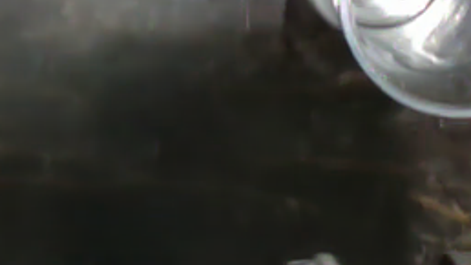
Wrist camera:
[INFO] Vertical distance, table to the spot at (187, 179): 0.00 meters
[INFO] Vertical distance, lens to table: 0.40 meters
